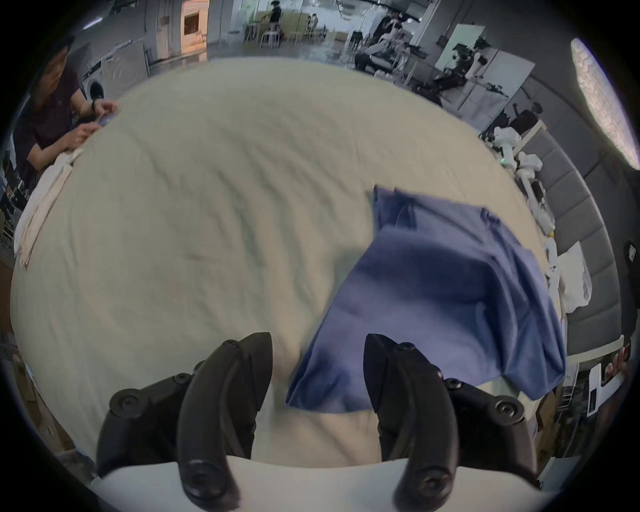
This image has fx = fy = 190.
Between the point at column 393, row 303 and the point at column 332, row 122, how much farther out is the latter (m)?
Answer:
approximately 0.094 m
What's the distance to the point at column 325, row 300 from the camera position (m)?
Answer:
approximately 0.134 m
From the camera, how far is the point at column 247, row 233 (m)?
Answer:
approximately 0.140 m
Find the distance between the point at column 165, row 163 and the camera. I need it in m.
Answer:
approximately 0.148 m
